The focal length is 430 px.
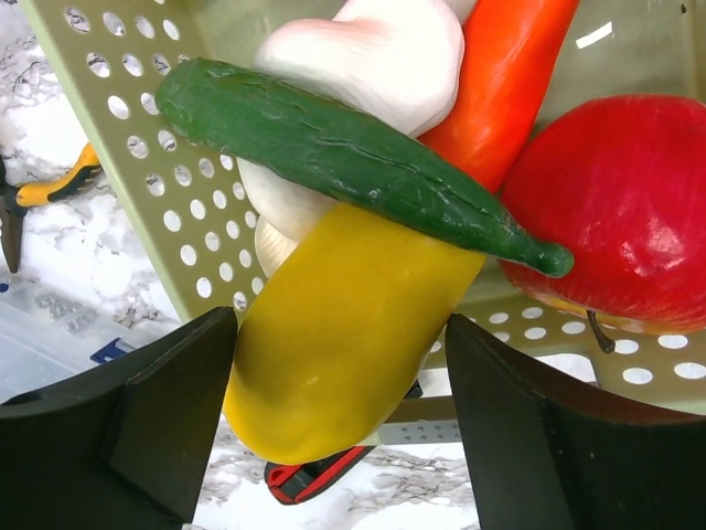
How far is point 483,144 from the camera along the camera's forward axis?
0.462ft

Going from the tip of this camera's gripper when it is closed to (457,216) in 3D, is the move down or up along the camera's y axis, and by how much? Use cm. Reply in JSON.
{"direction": "up", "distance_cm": 3.2}

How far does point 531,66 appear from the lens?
135 millimetres

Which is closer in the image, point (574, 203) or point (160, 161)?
point (574, 203)

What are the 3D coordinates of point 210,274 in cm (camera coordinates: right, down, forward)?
(-6.2, 0.2, 18.3)

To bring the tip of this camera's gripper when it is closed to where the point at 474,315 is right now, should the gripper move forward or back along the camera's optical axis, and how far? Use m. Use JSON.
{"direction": "forward", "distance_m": 0.059}

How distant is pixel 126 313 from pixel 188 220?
16.6cm

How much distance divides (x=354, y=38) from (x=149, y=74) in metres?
0.091

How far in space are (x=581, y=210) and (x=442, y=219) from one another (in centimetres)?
4.6

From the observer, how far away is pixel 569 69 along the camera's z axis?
0.561 feet

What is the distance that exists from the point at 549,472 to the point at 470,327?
0.059 m

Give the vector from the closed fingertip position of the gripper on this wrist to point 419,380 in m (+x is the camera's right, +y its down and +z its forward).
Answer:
(0.043, 0.045, 0.101)

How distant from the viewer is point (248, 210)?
0.214 metres

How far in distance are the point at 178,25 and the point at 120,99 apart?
59mm

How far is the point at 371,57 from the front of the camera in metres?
0.134

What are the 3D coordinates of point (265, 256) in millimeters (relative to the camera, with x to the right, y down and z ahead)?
(-39, -6, 187)

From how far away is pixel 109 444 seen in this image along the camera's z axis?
2.94 inches

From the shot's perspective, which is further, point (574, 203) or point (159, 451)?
point (574, 203)

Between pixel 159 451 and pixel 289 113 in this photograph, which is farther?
pixel 289 113

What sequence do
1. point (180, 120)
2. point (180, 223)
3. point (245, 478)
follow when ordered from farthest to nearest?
point (245, 478)
point (180, 223)
point (180, 120)

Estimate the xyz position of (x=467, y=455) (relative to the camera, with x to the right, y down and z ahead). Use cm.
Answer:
(3.1, 5.1, 11.9)

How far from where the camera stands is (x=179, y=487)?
4.08 inches

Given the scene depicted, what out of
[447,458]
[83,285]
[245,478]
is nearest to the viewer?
[447,458]

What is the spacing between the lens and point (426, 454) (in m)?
0.272

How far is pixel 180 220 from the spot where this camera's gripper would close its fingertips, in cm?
8.0

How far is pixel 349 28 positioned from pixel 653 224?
10.6 centimetres

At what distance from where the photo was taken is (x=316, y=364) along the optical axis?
121mm
